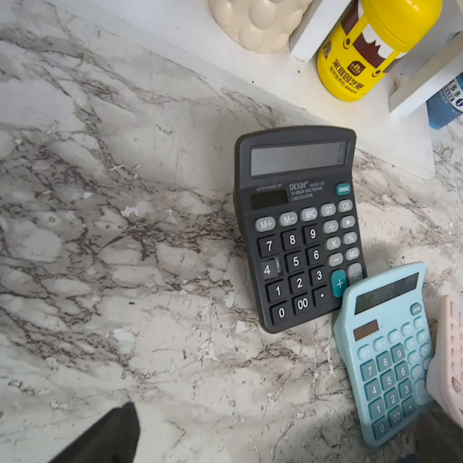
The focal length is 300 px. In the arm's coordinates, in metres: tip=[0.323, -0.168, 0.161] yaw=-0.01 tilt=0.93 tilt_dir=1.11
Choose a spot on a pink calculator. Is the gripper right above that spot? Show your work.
Pink calculator: at (457, 375)
Going straight down, the gripper lands at: (172, 391)
Gap right in the image ≈ 0.270 m
Gap up in the image ≈ 0.006 m
Image right, in the arm's axes = (cos(yaw), sin(yaw)) = (cos(-0.01), sin(-0.01)) = (1.000, -0.010)
Image up, in the arm's axes = (-sin(yaw), cos(yaw)) = (0.010, 1.000)
Move = gap right × image right + gap up × image up = 0.270 × (1.000, -0.010) + 0.006 × (0.010, 1.000) = (0.270, 0.003) m
Target = tip + move = (0.323, -0.168) + (0.270, 0.003) = (0.593, -0.165) m
Length of the move = √(0.270² + 0.003²) = 0.270 m
Lined up (within 0.02 m)? 0.270 ≥ 0.02, so no
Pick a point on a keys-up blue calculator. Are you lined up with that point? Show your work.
Keys-up blue calculator: at (383, 340)
Going straight down, the gripper lands at: (172, 391)
Gap right in the image ≈ 0.188 m
Gap up in the image ≈ 0.037 m
Image right, in the arm's axes = (cos(yaw), sin(yaw)) = (cos(-0.01), sin(-0.01)) = (1.000, -0.010)
Image up, in the arm's axes = (-sin(yaw), cos(yaw)) = (0.010, 1.000)
Move = gap right × image right + gap up × image up = 0.188 × (1.000, -0.010) + 0.037 × (0.010, 1.000) = (0.188, 0.035) m
Target = tip + move = (0.323, -0.168) + (0.188, 0.035) = (0.511, -0.133) m
Length of the move = √(0.188² + 0.035²) = 0.191 m
Lined up (within 0.02 m)? 0.191 ≥ 0.02, so no
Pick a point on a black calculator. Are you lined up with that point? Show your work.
Black calculator: at (296, 209)
Going straight down, the gripper lands at: (172, 391)
Gap right in the image ≈ 0.074 m
Gap up in the image ≈ 0.130 m
Image right, in the arm's axes = (cos(yaw), sin(yaw)) = (cos(-0.01), sin(-0.01)) = (1.000, -0.010)
Image up, in the arm's axes = (-sin(yaw), cos(yaw)) = (0.010, 1.000)
Move = gap right × image right + gap up × image up = 0.074 × (1.000, -0.010) + 0.130 × (0.010, 1.000) = (0.075, 0.129) m
Target = tip + move = (0.323, -0.168) + (0.075, 0.129) = (0.398, -0.039) m
Length of the move = √(0.075² + 0.129²) = 0.149 m
Lined up (within 0.02 m)? 0.149 ≥ 0.02, so no
